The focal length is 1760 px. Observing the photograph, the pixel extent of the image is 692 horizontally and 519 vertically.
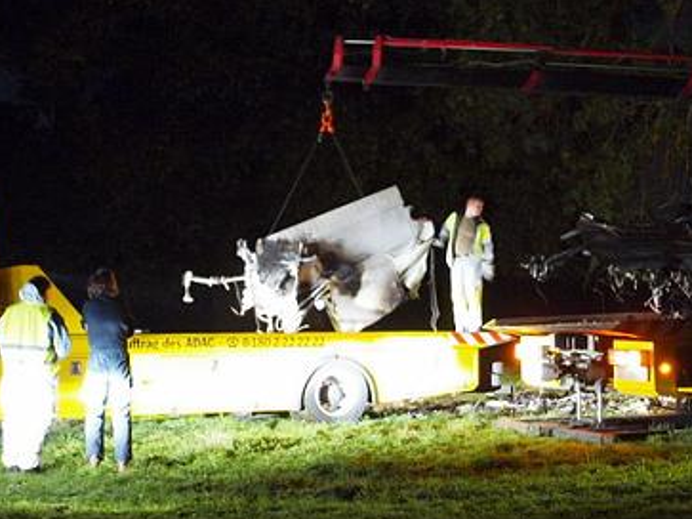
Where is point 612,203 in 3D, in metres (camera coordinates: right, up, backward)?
(4.02, 0.85, -26.38)

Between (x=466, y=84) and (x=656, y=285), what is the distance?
431cm

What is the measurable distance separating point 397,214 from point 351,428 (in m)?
3.30

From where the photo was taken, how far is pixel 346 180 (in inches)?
1311

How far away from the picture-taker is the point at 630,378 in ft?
52.8

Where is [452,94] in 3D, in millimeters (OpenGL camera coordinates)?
(1781, 2753, -29379)

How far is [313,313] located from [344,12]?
44.0 feet

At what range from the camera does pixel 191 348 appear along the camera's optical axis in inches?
701

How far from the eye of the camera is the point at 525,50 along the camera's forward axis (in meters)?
16.9

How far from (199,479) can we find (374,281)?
18.6 feet

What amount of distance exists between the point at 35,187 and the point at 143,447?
25047mm

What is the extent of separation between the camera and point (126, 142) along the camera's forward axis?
112 ft

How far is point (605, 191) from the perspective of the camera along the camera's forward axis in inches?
1037

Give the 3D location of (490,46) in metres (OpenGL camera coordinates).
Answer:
(1.35, 1.98, -16.36)

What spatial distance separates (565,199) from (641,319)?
15473mm

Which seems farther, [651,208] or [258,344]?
[651,208]

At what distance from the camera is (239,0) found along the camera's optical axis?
32.5 metres

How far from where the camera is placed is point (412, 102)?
32810 millimetres

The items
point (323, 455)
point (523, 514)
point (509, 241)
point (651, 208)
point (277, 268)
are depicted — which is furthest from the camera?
point (509, 241)

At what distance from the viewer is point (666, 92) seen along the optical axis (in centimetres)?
1787

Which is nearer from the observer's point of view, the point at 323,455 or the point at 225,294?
the point at 323,455

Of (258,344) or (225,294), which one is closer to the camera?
(258,344)

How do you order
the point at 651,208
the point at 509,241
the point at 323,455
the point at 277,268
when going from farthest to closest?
the point at 509,241
the point at 651,208
the point at 277,268
the point at 323,455
